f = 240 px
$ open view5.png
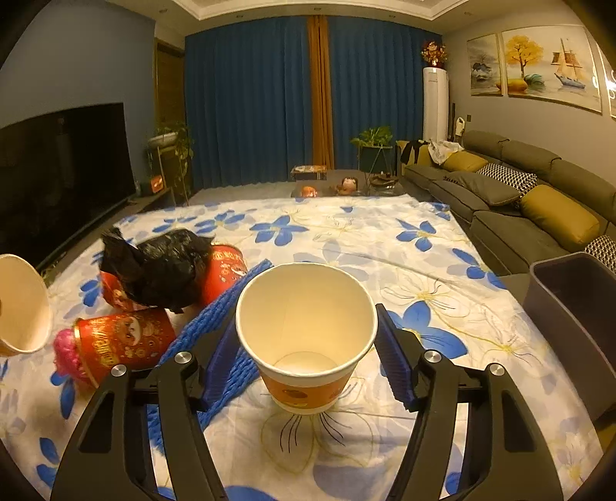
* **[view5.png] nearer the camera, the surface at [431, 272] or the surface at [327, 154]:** The surface at [431, 272]
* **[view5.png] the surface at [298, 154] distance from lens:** 290 cm
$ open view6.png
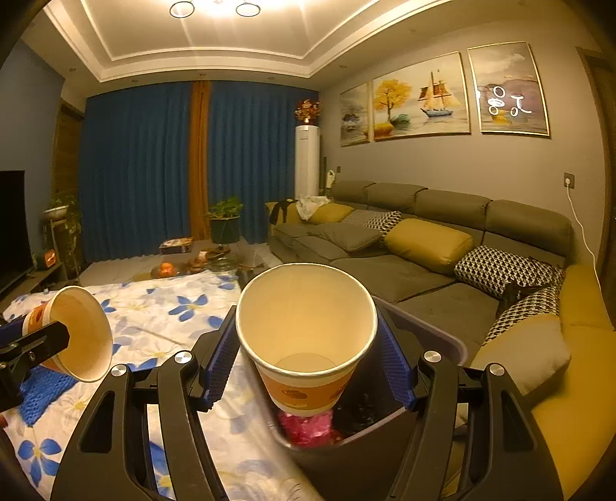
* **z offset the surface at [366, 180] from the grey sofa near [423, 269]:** 108 cm
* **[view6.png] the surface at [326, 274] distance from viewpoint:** 13 cm
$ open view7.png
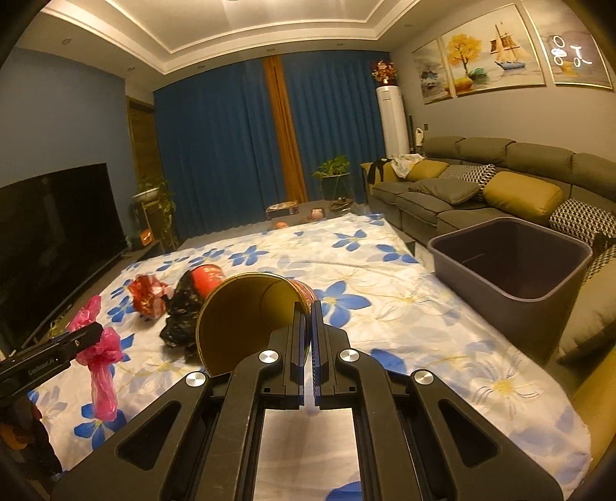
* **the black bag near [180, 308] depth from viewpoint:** 27 cm
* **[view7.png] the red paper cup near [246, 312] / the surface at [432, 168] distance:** 244 cm
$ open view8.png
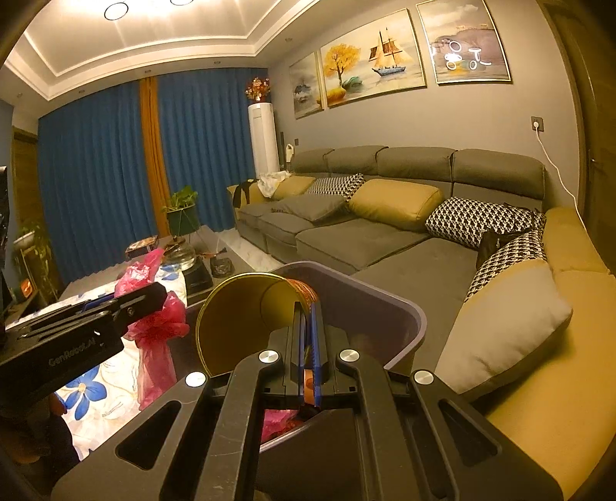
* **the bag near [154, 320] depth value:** 13 cm
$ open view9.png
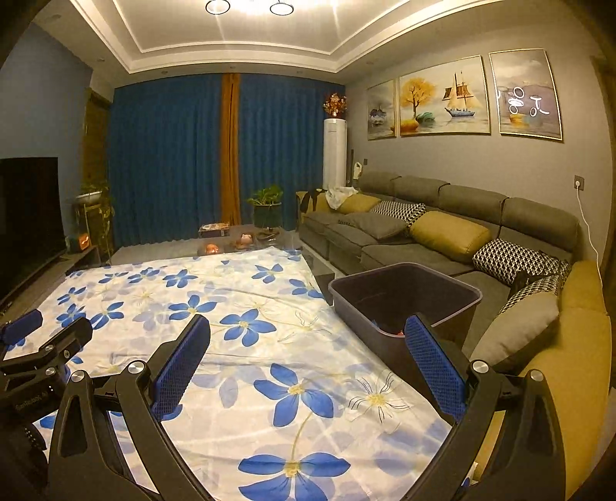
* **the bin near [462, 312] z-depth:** 30 cm
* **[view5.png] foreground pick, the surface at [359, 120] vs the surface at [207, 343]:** The surface at [207, 343]
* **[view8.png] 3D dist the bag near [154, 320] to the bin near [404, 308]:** 20 cm
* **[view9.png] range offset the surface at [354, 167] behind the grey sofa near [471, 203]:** 185 cm
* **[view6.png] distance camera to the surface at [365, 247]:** 169 cm
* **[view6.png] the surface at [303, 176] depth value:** 318 cm
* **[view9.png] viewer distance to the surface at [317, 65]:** 256 cm
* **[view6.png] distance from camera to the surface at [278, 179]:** 329 cm
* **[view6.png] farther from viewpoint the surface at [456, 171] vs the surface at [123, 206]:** The surface at [123, 206]
